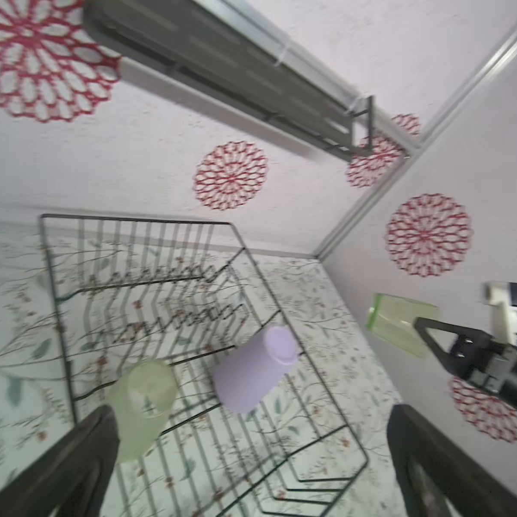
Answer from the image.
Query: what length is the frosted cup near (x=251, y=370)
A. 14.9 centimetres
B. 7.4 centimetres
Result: A
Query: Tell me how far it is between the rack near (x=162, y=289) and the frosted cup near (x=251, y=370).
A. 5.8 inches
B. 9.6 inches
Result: B
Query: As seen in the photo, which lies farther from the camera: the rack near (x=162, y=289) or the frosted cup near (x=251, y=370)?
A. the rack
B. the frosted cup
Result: A
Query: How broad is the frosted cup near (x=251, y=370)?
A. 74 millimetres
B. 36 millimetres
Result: A
